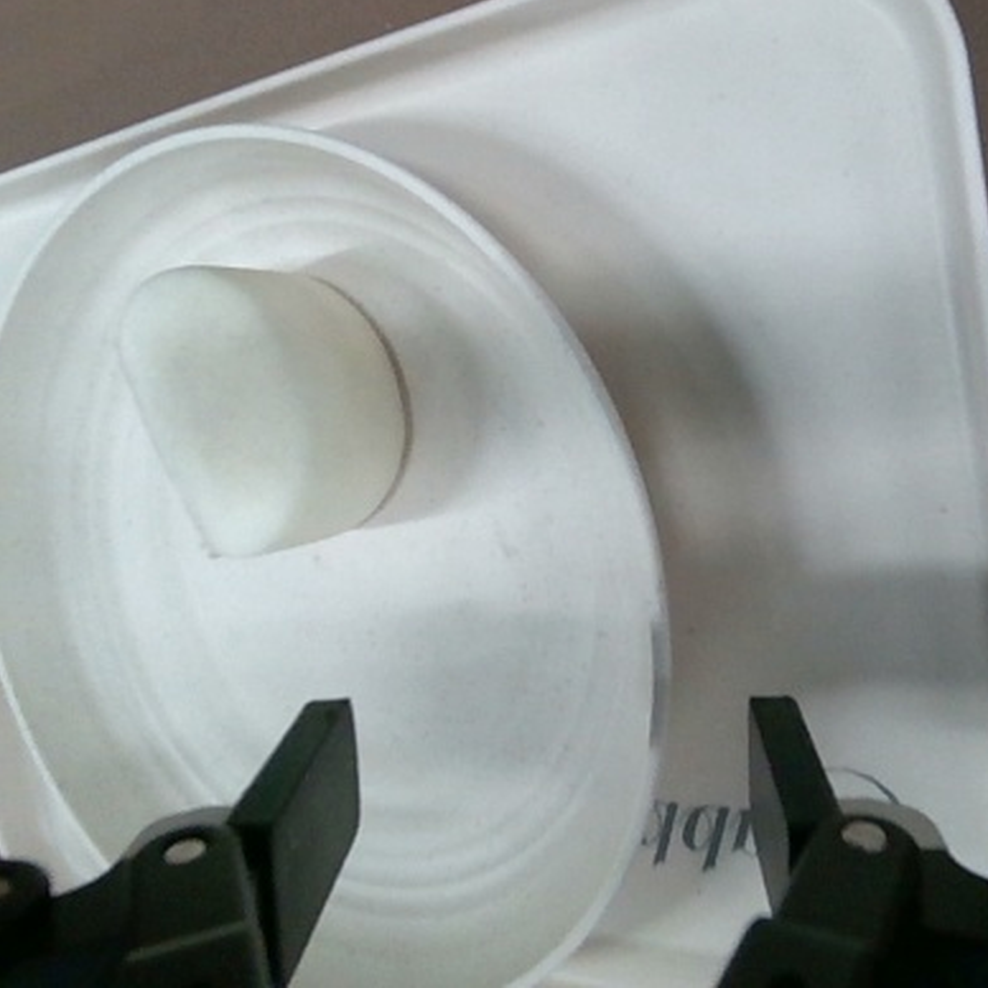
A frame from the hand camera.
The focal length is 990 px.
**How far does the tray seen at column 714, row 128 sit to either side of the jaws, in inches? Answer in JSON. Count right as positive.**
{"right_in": 1.2}

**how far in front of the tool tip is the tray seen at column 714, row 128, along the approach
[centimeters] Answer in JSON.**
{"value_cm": 3.3}

